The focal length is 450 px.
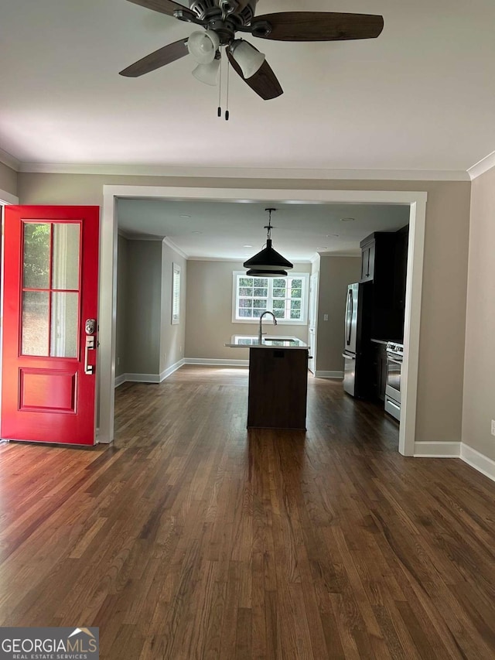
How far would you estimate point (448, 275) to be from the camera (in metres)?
4.01

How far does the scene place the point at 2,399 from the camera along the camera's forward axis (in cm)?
402

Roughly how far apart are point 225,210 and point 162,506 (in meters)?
3.60

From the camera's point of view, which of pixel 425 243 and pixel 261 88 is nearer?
pixel 261 88

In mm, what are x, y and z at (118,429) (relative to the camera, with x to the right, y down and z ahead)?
(-1331, 1023, 4664)

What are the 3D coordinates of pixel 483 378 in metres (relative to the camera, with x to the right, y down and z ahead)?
(1.93, 0.40, 3.70)

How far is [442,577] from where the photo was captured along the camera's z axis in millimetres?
2164

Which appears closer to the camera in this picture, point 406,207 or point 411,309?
point 411,309

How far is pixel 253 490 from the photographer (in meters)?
3.14

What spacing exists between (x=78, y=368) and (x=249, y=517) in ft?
6.80

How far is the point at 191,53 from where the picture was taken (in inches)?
65.9

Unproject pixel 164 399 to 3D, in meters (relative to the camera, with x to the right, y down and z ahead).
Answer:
(-1.16, 0.97, 6.27)

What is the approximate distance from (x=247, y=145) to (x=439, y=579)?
3.06 m

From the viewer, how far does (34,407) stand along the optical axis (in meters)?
3.99

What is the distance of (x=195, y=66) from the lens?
2338 mm

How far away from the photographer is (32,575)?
6.75 ft

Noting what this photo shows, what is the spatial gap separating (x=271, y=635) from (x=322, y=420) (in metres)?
3.75

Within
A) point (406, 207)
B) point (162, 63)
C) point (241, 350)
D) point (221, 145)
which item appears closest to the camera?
point (162, 63)

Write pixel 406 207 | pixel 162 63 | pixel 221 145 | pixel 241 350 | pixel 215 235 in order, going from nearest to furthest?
pixel 162 63 < pixel 221 145 < pixel 406 207 < pixel 215 235 < pixel 241 350

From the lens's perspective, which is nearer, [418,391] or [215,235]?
[418,391]

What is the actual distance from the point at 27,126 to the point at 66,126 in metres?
0.30

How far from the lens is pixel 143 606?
1864 millimetres

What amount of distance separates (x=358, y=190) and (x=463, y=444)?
2424mm
